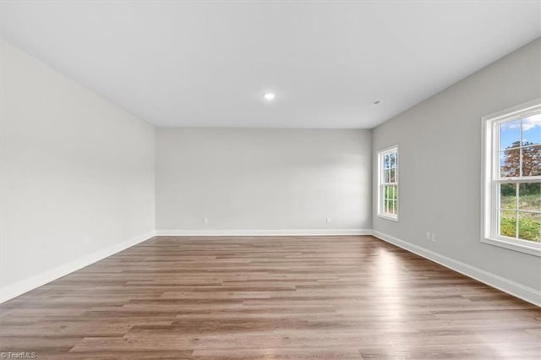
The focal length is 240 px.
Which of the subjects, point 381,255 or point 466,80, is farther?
point 381,255

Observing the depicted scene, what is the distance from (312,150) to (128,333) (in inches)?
196

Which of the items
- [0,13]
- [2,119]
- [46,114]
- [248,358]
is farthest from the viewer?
[46,114]

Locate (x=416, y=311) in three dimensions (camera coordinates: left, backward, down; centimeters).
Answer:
(-137, -223, 124)

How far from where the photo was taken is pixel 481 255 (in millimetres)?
2936

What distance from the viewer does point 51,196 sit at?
2.92m

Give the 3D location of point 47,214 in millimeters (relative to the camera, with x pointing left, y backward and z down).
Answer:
(2668, -2848, 410)

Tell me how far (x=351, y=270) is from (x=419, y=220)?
1759mm

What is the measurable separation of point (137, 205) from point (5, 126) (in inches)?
112

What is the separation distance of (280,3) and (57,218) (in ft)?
11.5

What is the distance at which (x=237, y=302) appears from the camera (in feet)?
7.85

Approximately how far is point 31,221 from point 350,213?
224 inches

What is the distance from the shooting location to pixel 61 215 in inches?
120

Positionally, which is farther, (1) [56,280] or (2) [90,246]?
(2) [90,246]

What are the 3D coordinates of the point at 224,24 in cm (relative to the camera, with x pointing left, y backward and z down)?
(40, -208, -136)

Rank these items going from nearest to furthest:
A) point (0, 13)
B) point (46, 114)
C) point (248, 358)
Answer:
1. point (248, 358)
2. point (0, 13)
3. point (46, 114)

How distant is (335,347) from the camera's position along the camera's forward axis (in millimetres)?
1738

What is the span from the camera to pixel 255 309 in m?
2.26

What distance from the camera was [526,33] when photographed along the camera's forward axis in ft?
7.27

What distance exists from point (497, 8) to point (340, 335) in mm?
2882

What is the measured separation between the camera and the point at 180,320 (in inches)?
81.5

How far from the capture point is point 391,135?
505 cm

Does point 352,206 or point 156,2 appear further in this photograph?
point 352,206
